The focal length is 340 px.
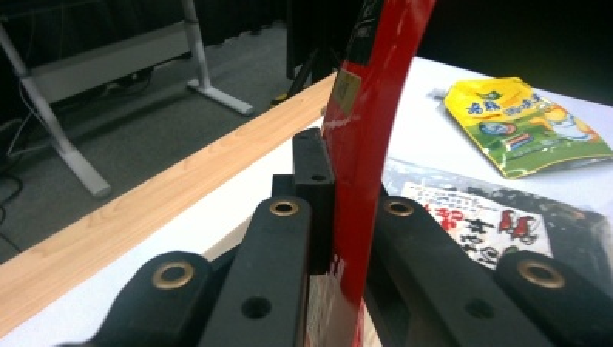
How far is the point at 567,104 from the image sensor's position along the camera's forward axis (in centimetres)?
50.0

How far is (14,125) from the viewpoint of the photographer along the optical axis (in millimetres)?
1537

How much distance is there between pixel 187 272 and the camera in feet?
0.200

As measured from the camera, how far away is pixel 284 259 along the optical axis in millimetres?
61

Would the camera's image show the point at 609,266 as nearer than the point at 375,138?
No

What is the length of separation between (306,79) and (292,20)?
0.903 feet

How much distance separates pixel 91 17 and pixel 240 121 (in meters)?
0.834

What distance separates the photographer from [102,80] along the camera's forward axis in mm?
1489

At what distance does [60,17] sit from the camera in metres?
1.437

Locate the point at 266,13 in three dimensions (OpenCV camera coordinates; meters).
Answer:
(-0.325, -1.297, 2.685)

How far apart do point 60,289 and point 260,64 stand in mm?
2129

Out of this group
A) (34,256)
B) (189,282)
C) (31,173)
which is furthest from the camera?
(31,173)

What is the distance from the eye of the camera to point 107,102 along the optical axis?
6.097ft

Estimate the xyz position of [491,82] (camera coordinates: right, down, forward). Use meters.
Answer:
(0.285, -0.140, 0.516)

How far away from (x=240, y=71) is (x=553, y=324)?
227.0cm

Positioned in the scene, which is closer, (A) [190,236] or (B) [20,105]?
(A) [190,236]

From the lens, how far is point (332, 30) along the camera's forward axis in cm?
147.6

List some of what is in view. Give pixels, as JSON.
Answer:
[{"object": "red packet", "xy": [365, 125]}]
